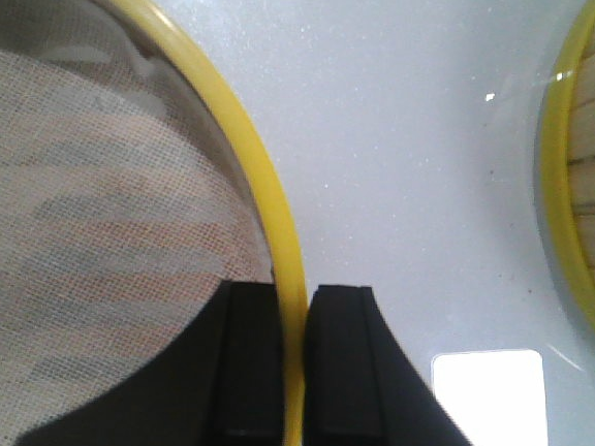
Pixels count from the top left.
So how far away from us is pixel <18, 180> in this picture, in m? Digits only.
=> 0.151
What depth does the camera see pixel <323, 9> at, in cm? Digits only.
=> 18.3
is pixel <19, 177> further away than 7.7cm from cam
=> Yep
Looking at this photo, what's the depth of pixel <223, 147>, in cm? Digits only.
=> 15.1
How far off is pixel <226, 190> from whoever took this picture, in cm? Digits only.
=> 15.3
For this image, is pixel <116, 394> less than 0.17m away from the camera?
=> Yep
